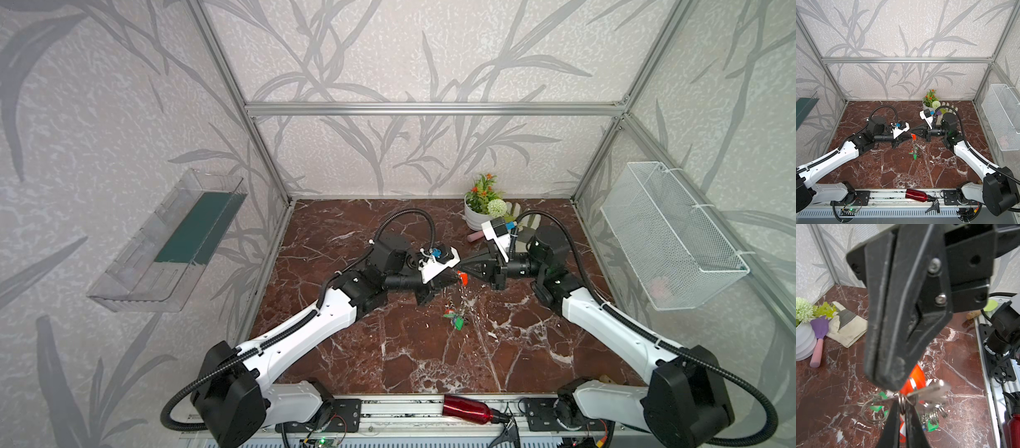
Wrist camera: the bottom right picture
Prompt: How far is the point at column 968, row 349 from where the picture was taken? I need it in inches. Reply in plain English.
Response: The camera is separated from the point at column 968, row 349 by 16.9 inches.

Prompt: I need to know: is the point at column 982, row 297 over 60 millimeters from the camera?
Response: yes

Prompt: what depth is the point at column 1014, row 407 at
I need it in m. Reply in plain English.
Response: In camera coordinates, the point at column 1014, row 407 has a depth of 0.302 meters.

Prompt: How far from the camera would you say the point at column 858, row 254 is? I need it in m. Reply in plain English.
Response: From the lens, the point at column 858, row 254 is about 0.088 meters away.

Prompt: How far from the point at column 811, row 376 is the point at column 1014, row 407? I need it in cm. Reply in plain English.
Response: Measured point to point, the point at column 1014, row 407 and the point at column 811, row 376 are 53.6 centimeters apart.

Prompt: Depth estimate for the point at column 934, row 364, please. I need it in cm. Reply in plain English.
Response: The point at column 934, row 364 has a depth from the camera of 39.3 centimeters.

